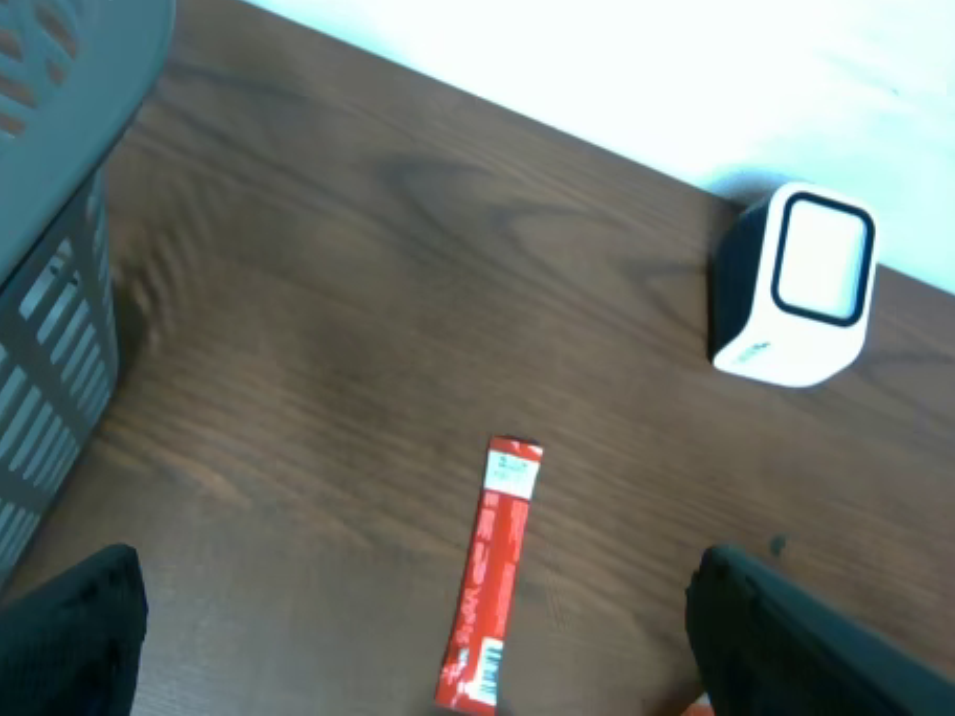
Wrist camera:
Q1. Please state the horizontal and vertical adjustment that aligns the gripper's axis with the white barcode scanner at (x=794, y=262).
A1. right by 0.253 m; down by 0.081 m

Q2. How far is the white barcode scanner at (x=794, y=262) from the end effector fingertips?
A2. 0.448 m

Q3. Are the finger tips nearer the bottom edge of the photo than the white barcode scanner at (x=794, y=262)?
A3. yes

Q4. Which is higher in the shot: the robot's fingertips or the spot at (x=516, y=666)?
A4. the robot's fingertips

